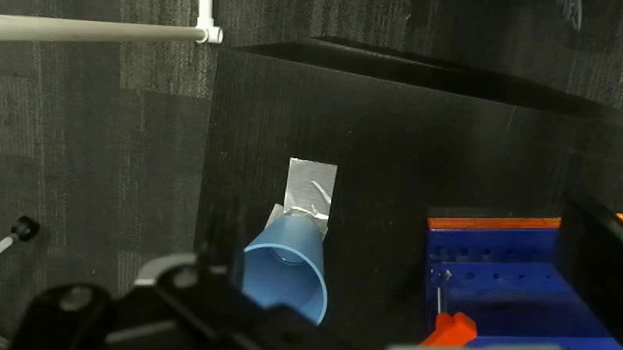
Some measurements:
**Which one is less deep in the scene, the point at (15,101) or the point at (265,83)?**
the point at (265,83)

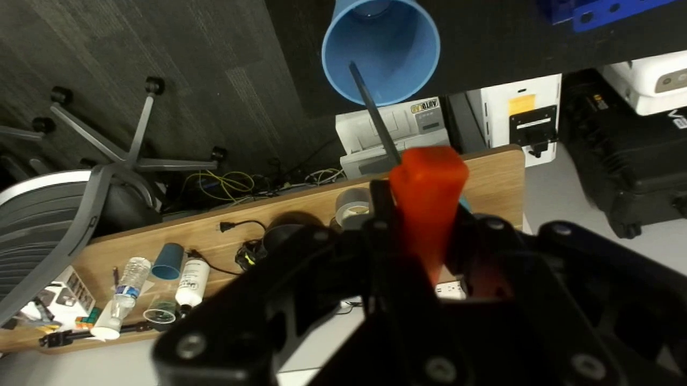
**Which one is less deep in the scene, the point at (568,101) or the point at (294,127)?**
the point at (568,101)

